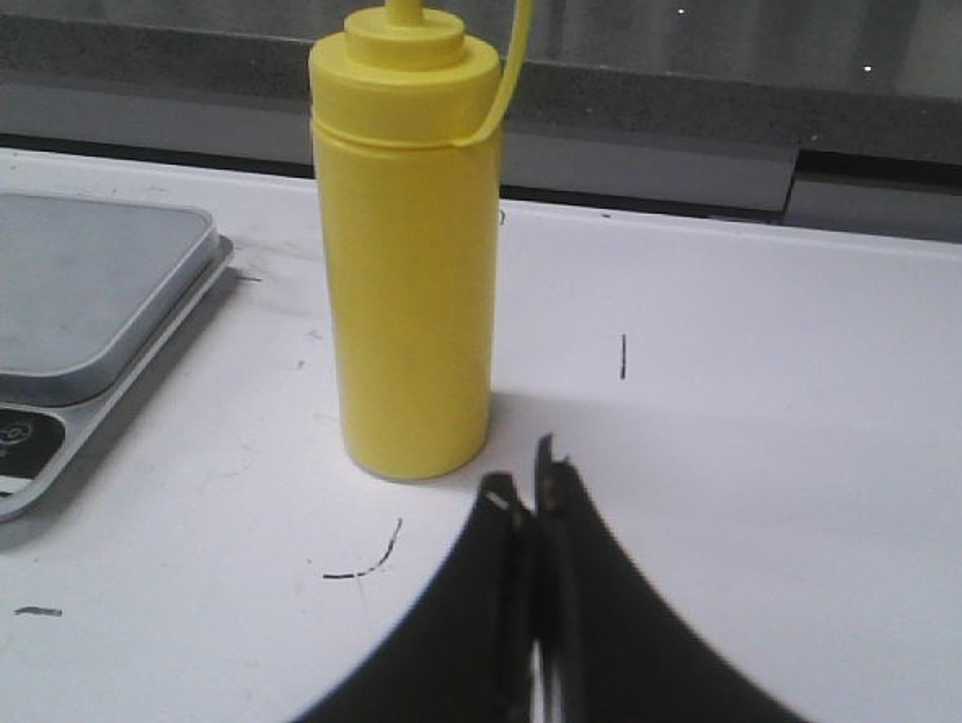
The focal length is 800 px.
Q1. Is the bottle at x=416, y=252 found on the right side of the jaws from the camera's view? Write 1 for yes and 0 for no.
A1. 0

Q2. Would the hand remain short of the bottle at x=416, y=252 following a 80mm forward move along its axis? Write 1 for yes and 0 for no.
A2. 1

